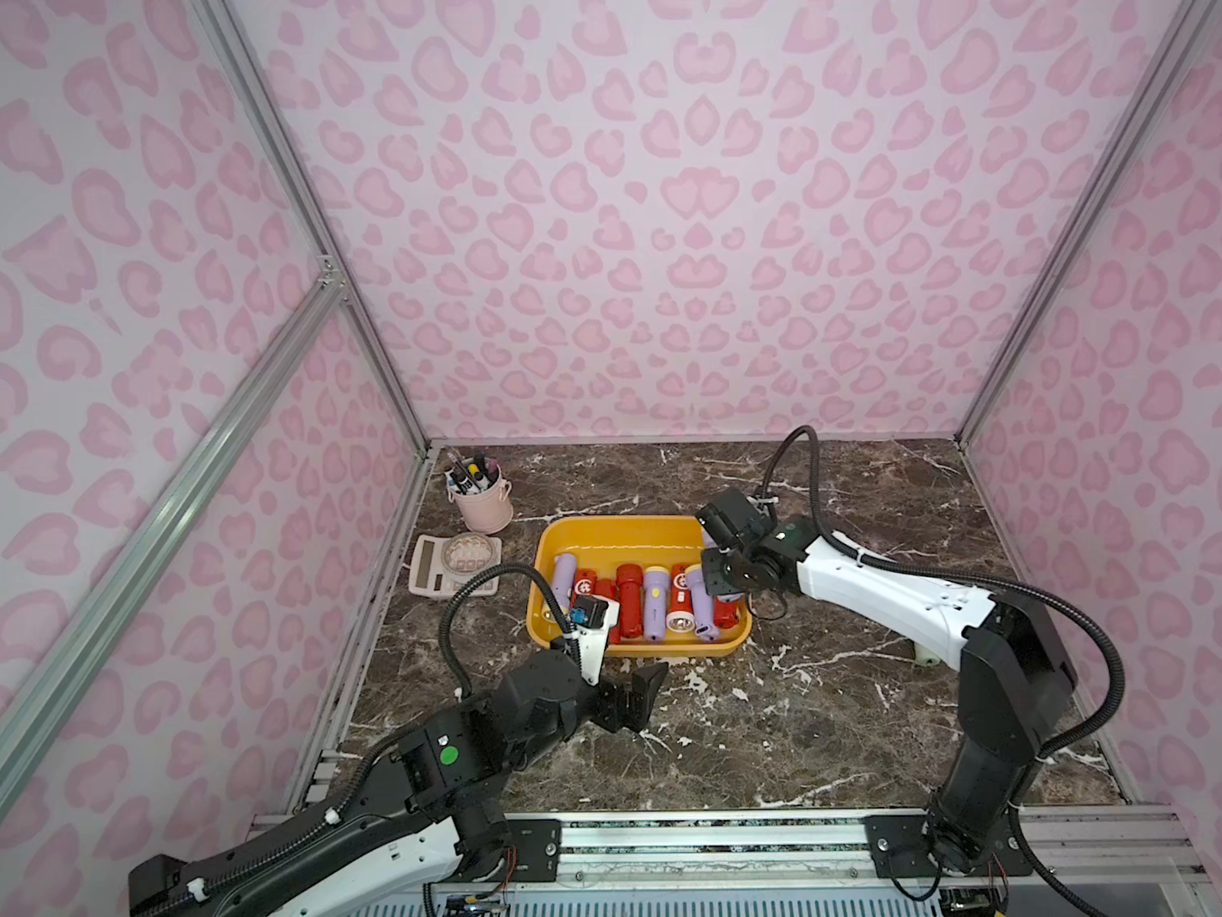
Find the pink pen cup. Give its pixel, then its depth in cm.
(486, 511), 105.5 cm
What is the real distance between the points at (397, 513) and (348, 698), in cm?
39.7
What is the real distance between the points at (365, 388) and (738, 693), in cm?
85.9
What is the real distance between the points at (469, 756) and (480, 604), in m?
0.49
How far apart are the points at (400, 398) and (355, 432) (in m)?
0.13
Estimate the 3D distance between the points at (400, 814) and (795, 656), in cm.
62.0
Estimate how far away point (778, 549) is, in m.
0.61
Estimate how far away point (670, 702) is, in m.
0.88
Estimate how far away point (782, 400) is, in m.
1.20
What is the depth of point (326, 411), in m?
0.96
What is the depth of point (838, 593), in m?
0.58
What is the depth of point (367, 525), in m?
1.09
